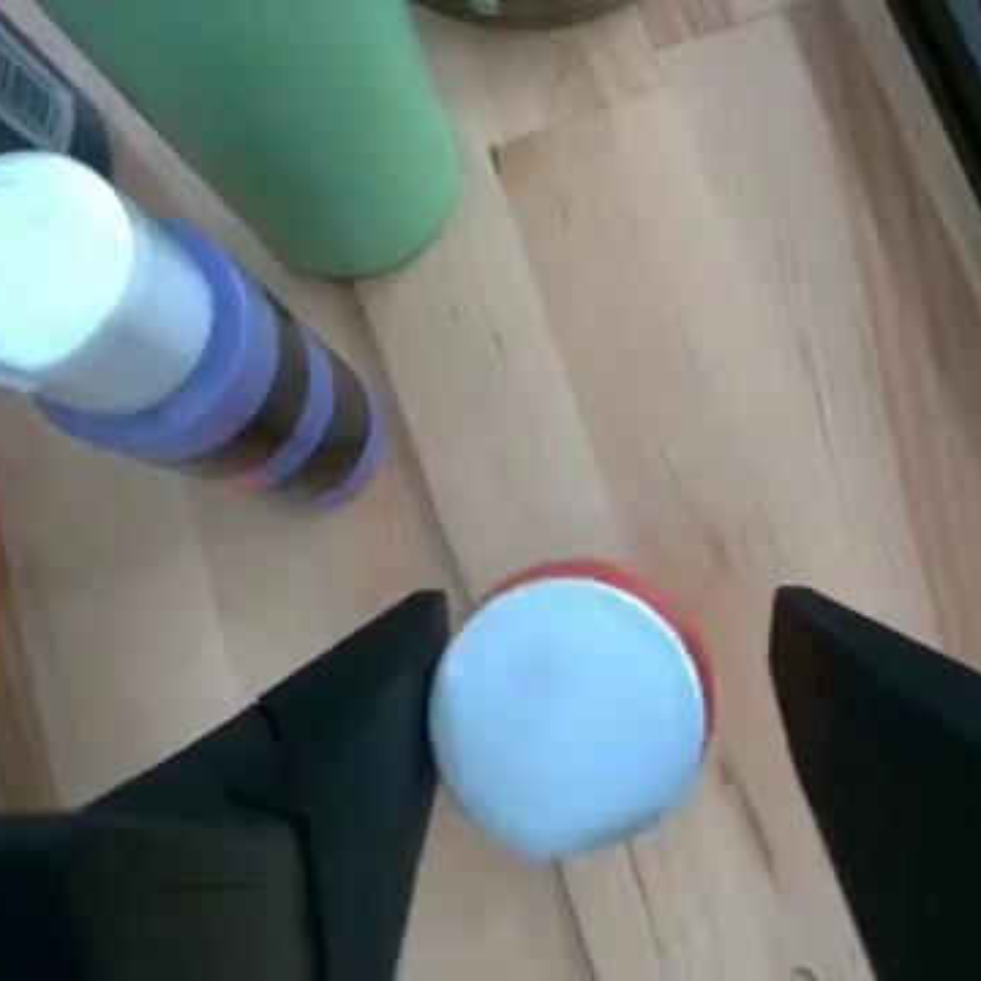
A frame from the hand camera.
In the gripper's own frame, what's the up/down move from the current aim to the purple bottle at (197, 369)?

Looks like 2.9 cm up.

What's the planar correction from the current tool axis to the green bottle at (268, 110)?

In the gripper frame, pointing the fingers straight at the green bottle at (268, 110) calls for a shift of 5.3 cm to the left and 6.1 cm up.

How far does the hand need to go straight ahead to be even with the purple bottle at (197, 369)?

About 1.8 cm.

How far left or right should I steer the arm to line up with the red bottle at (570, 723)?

About 0.8 cm to the left.

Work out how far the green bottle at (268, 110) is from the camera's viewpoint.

The green bottle at (268, 110) sits about 13.4 cm away.

